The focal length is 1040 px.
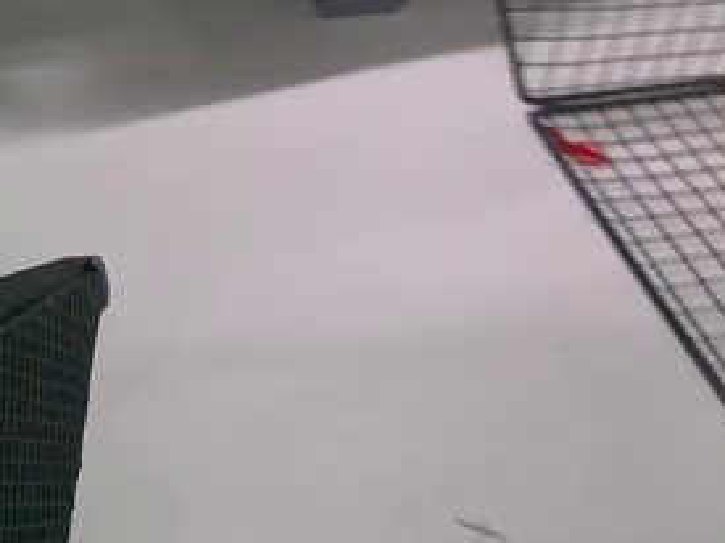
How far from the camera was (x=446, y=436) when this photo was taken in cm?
30.2

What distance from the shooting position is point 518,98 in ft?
1.45

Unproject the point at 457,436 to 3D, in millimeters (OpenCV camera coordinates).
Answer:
(28, 47, 302)

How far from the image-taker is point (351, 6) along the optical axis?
48.8cm

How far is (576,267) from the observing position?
36.0cm

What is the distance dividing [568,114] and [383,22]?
0.11 metres

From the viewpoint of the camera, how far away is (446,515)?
28.1cm

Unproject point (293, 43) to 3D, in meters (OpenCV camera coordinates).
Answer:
(-0.031, -0.104, 0.472)

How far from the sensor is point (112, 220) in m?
0.37

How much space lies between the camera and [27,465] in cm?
8.1

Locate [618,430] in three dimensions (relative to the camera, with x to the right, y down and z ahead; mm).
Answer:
(75, 47, 307)

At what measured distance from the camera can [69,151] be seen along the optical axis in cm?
40.4

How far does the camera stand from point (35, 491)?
0.08m
